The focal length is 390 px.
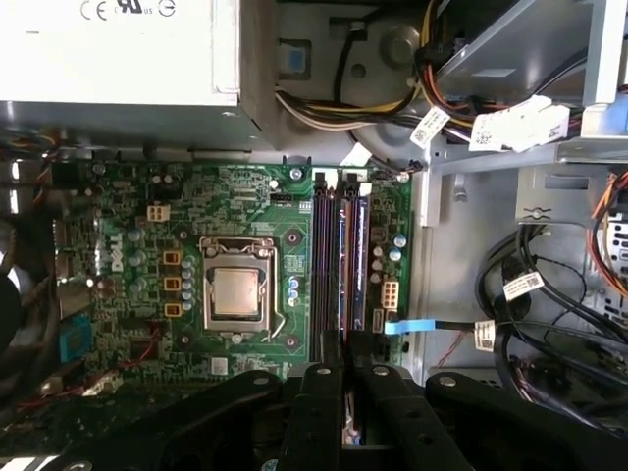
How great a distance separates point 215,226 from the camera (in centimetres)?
26.5

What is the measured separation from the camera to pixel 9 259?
7.27 inches

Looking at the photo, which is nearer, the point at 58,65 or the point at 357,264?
the point at 58,65

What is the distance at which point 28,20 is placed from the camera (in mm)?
113

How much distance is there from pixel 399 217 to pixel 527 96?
0.364 feet

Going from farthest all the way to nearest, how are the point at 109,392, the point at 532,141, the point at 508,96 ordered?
the point at 109,392 > the point at 508,96 > the point at 532,141

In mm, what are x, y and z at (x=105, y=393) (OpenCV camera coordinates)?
(-146, 108, 268)

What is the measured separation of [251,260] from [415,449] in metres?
0.201

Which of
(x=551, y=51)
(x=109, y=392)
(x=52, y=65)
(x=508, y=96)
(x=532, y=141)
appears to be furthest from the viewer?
(x=109, y=392)

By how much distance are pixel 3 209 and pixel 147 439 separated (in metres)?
0.194

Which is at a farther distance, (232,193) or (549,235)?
(549,235)

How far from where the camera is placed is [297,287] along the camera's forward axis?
0.272m

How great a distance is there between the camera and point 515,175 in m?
0.281

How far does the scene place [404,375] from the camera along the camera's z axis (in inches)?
4.75

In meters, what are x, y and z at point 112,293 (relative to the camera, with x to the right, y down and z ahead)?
(-0.142, 0.038, 0.271)

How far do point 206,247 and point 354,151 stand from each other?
120mm

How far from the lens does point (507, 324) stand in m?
0.258

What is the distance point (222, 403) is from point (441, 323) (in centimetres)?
20.5

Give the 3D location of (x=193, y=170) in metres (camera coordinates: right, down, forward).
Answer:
(-0.081, -0.047, 0.260)

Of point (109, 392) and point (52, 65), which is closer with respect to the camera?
point (52, 65)

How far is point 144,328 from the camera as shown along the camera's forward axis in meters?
0.273

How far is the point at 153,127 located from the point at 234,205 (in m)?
0.099

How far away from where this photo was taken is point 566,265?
11.30 inches
